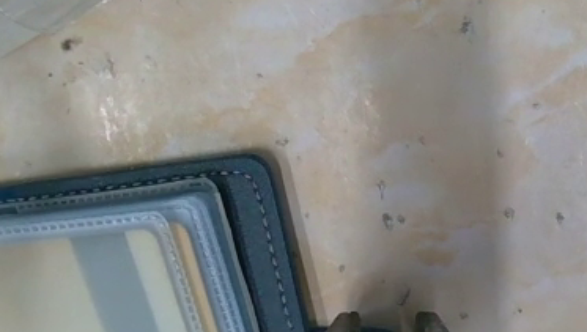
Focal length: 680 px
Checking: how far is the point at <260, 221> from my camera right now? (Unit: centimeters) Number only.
14.3
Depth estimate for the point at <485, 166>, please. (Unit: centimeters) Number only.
13.2
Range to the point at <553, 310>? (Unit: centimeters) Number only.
13.7
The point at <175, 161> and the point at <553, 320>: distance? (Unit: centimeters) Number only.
8.7
